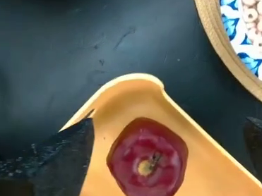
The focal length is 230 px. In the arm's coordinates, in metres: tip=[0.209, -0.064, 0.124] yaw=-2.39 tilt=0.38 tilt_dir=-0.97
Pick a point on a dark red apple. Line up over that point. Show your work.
Dark red apple: pixel (146, 161)
Spot straight below the gripper: (151, 111)
Error right in the image ≈ -0.008 m
Error up in the image ≈ -0.031 m
Image right, in the arm's axes = (cos(yaw), sin(yaw)) = (cos(-2.39), sin(-2.39)) = (-0.731, -0.683)
Image up, in the arm's axes = (-sin(yaw), cos(yaw)) = (0.683, -0.731)
Move = error right × image right + error up × image up = -0.008 × (-0.731, -0.683) + (-0.031) × (0.683, -0.731) = (-0.015, 0.028) m
Target = tip + move = (0.209, -0.064) + (-0.015, 0.028) = (0.194, -0.036) m
Length of the move = √((-0.015)² + 0.028²) = 0.032 m
Lined up before moving (within 0.02 m)? 0.032 ≥ 0.02, so no
